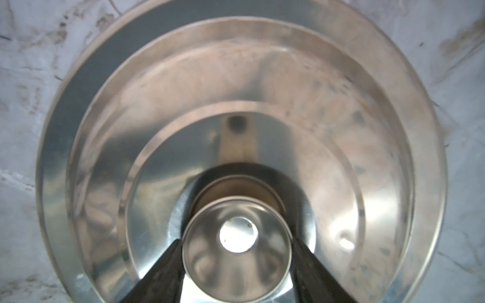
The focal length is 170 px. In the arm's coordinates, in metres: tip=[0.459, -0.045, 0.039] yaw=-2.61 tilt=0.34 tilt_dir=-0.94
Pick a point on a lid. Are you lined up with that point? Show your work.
Lid: pixel (236, 78)
Spot straight below the gripper: (240, 244)
Offset right in the image ~ -0.002 m
Offset up in the image ~ 0.088 m
Image right, in the arm's axes = (cos(yaw), sin(yaw)) = (cos(-2.61), sin(-2.61)) = (-0.862, -0.507)
Image up, in the arm's axes = (-sin(yaw), cos(yaw)) = (0.507, -0.862)
Move = offset right * image right + offset up * image up = -0.002 * (-0.862, -0.507) + 0.088 * (0.507, -0.862) = (0.046, -0.075) m
New position = tip + move = (0.459, -0.045) + (0.046, -0.075) = (0.505, -0.120) m
Distance to move = sqrt(0.046**2 + (-0.075)**2) = 0.088 m
Lined up (within 0.02 m)? 0.088 >= 0.02, so no
